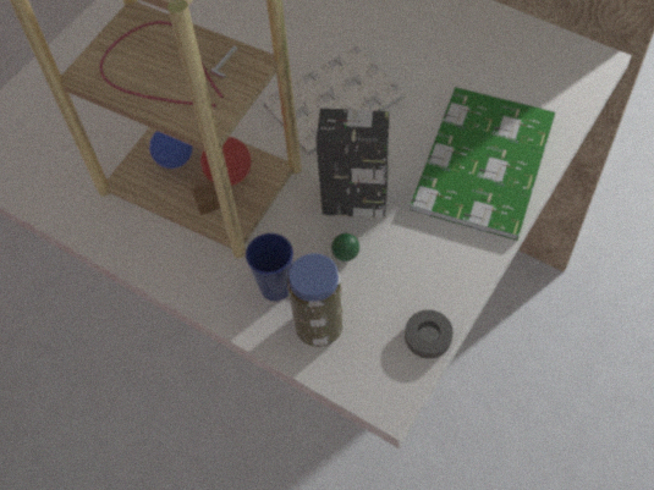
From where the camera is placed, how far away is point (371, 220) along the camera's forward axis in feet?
4.50

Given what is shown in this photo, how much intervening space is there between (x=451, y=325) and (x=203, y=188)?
42.6 centimetres

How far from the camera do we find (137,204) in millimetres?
1402

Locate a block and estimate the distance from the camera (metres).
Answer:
(205,198), 1.351 metres

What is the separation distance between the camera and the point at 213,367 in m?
2.23

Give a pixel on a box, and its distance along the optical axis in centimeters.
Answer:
(353, 161), 125.3 centimeters

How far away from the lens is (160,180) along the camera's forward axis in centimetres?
141.2

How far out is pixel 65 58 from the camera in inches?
61.96

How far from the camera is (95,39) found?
1237 millimetres

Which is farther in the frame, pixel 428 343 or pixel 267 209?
pixel 267 209

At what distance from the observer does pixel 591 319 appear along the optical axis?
88.54 inches

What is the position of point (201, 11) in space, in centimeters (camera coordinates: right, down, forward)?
(-22.9, -42.5, 161.9)

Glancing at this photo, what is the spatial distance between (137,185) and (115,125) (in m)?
0.14

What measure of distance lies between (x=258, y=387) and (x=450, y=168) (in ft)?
3.26

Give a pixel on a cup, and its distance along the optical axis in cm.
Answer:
(270, 259), 129.8 cm

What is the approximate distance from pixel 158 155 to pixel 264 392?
0.96 m

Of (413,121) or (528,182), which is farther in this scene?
(413,121)

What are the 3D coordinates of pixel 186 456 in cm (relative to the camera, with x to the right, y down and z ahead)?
(-32.8, 49.4, 211.8)

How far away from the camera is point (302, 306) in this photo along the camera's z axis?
1.16 meters

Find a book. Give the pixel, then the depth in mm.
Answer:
(336, 89), 1495 mm
